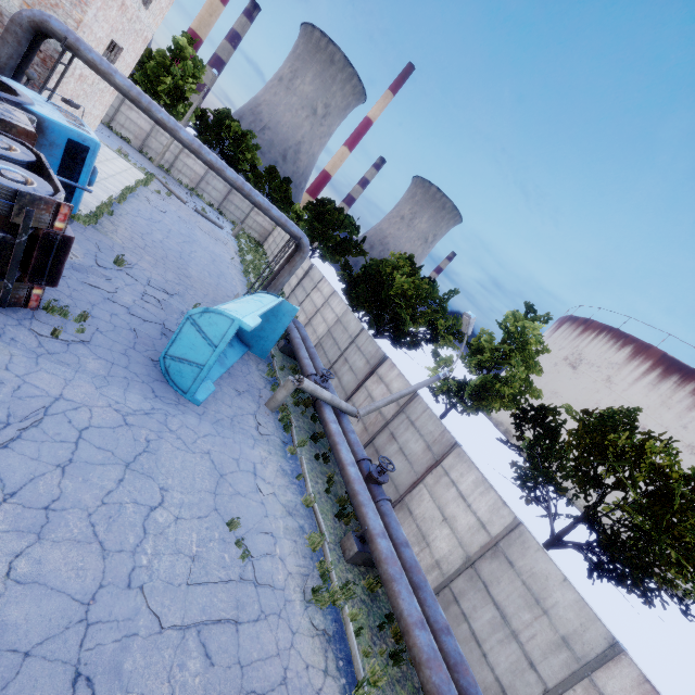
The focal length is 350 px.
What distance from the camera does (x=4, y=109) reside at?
8.53 metres

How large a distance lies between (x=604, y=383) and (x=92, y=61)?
8047cm

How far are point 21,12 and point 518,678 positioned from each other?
76.2 ft

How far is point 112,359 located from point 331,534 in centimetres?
745

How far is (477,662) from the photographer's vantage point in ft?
28.4

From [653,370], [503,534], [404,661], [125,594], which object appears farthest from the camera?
[653,370]

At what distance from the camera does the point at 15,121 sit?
8359mm

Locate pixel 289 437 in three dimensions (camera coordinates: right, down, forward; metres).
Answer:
(-2.02, 3.12, 12.10)

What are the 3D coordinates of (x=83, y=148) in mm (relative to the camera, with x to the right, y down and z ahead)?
(-9547, -7195, 12547)

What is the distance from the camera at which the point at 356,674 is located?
682 centimetres

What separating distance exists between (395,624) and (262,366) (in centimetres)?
1004

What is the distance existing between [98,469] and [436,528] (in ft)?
30.7

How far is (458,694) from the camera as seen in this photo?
693cm

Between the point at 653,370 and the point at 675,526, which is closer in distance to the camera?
the point at 675,526

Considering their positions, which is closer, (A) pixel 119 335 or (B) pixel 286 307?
(A) pixel 119 335

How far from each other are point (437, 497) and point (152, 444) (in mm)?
8636

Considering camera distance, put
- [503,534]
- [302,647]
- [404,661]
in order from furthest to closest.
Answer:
[503,534] → [404,661] → [302,647]

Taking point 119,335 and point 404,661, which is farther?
point 119,335

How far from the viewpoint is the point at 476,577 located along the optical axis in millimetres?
9578

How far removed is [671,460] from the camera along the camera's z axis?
34.5ft

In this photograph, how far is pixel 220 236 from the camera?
30.4m

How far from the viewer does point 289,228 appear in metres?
16.7

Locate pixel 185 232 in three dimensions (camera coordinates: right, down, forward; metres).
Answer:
(-10.81, -7.63, 23.14)
